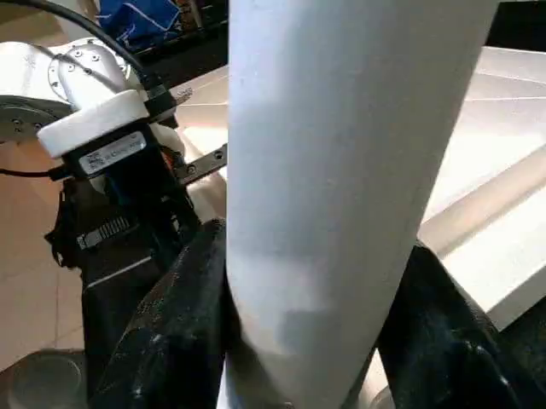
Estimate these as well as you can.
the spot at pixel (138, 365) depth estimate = 2 in
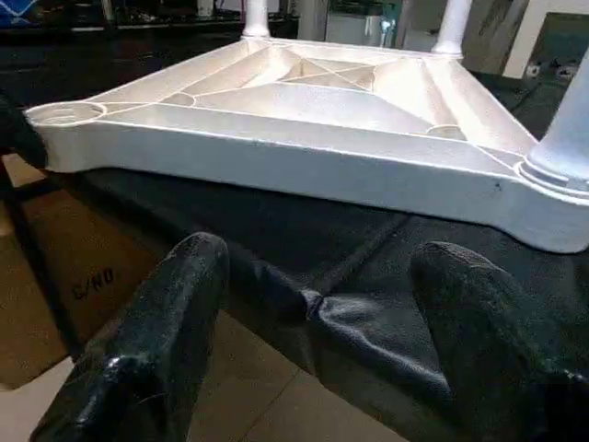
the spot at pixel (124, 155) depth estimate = 10 in
